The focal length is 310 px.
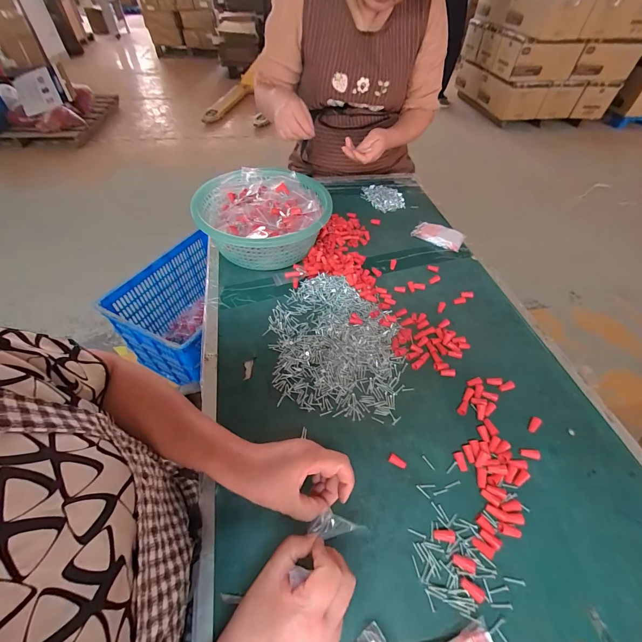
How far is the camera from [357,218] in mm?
779

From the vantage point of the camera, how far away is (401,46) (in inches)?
32.85

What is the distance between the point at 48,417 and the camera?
218 millimetres

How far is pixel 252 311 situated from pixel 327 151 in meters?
0.650

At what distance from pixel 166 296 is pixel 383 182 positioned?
3.677 ft

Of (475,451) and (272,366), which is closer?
(475,451)

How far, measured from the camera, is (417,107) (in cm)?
95.1

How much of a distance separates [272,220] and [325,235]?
139mm

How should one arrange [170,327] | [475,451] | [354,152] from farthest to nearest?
[170,327], [354,152], [475,451]

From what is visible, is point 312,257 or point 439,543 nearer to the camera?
point 439,543

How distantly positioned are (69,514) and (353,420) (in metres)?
0.329

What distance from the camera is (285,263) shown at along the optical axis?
639 mm

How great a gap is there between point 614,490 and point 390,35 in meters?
1.075

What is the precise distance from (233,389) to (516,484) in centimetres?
40.7

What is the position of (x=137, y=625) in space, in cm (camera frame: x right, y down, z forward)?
(-12.0, 19.9, 20.3)

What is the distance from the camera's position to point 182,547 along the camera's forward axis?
0.284 metres

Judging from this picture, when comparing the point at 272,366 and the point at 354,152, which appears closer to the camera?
the point at 272,366

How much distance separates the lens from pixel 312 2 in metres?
0.770

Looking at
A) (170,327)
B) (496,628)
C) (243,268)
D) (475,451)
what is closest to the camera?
(496,628)

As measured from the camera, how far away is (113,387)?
0.337 meters

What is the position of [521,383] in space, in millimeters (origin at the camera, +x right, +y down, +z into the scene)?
(320, 99, 494)

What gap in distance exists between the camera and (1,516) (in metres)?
0.167

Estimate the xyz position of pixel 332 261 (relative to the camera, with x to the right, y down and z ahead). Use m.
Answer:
(0.023, -0.123, 0.639)
